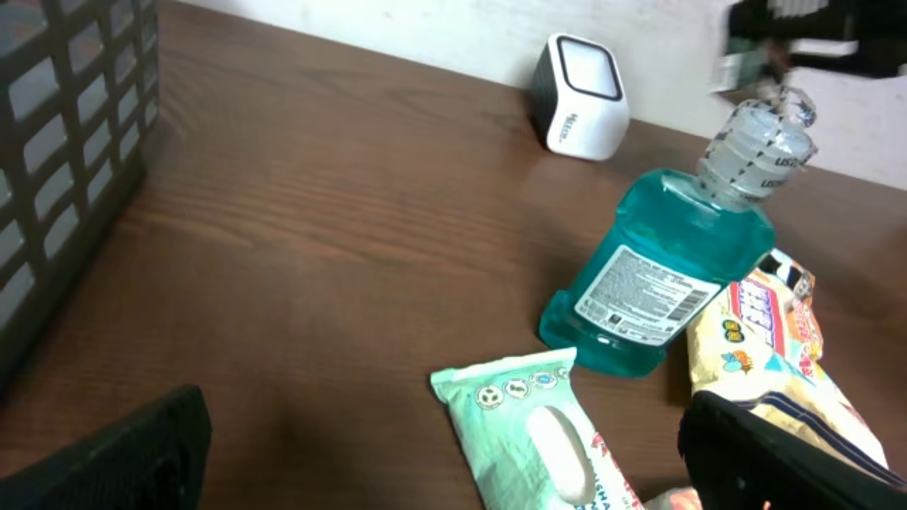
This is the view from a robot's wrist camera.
Seen from my wrist camera, is the green packet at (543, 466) above or below my line, and how far? I need it in cm. Use signs: + is up. Answer: -10.1
Which way is the green packet from the fingertips, left or right, and how far? I need it in cm. Use signs: + is left. Answer: -3.9
How far does the green packet lie from the point of view of this shot? I need it in cm. Answer: 20.3
My fingers vs the blue mouthwash bottle: how far apart, left to right? I need it in cm. Positive means left. Answer: -11.2
